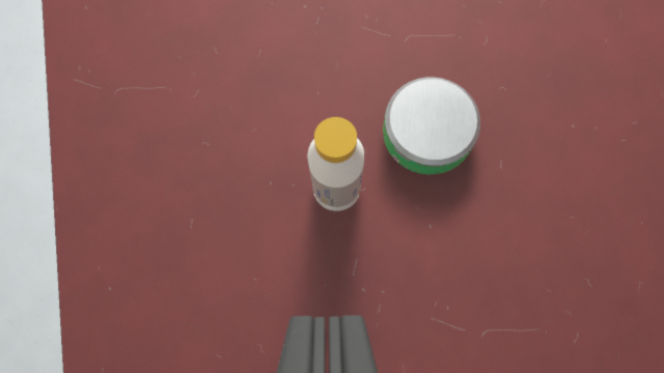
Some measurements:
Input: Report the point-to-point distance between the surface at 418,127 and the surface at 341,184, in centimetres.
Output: Approx. 11 centimeters
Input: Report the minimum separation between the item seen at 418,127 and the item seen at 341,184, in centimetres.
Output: Approx. 4 centimeters
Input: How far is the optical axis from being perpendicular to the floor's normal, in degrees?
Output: Approx. 74°
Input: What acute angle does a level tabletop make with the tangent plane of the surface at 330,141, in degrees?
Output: Approx. 0°
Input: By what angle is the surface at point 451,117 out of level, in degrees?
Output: Approx. 0°
